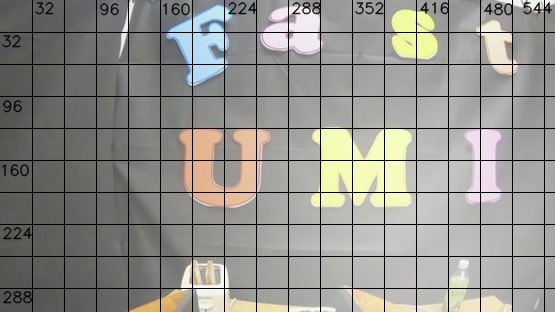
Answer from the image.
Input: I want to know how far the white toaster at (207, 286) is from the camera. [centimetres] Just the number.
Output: 62.2
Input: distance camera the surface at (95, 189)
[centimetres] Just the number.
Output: 88.0
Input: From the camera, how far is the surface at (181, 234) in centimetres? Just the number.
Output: 94.0
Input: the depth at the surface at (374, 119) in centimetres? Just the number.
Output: 93.2
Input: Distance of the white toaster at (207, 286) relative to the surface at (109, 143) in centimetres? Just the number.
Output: 67.7
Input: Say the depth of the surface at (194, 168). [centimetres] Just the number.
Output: 96.8
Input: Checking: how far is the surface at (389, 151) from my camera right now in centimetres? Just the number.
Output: 93.0
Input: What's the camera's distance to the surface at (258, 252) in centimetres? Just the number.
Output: 91.0
